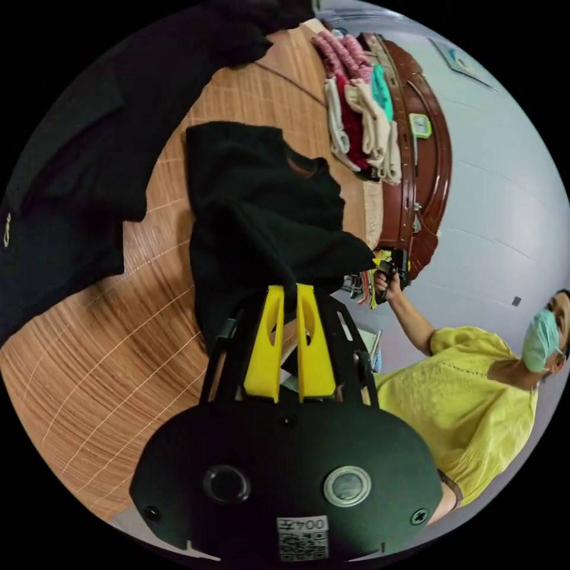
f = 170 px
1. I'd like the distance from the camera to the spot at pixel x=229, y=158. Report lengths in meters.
About 0.149 m.
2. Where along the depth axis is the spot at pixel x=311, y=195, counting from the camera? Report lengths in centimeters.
It's about 29.8 cm away.
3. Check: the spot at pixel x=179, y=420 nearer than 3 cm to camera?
No.
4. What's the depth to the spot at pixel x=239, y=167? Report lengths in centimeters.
16.7 cm or so.
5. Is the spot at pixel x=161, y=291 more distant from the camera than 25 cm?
No.
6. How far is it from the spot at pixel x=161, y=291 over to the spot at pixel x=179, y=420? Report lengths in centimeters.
About 14.9 cm apart.
